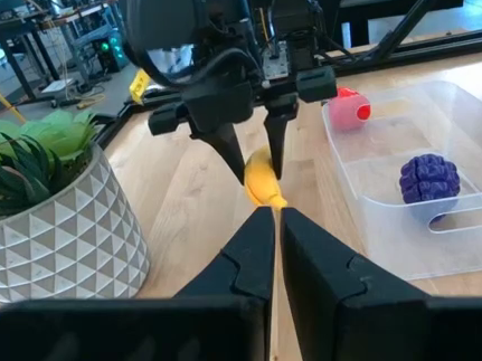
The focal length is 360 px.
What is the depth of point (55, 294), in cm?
27.2
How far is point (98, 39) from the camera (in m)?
4.618
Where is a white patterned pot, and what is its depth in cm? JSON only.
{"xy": [65, 250], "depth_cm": 26.4}
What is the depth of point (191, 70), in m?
0.276
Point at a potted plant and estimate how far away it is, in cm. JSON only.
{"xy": [35, 219], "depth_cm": 24.5}
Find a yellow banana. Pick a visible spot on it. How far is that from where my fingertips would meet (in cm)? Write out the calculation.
Where the fingertips would meet: pixel (279, 226), depth: about 11.0 cm
Yellow banana: pixel (261, 180), depth: about 35.1 cm
Forward = object depth - fingertip depth = 35.1 - 11.0 = 24.1 cm
Right of the fingertips: about 0.5 cm
Down from the fingertips: about -0.3 cm
Total distance = sqrt(forward^2 + right^2 + down^2) = sqrt(24.1^2 + 0.5^2 + (-0.3)^2) = 24.1 cm
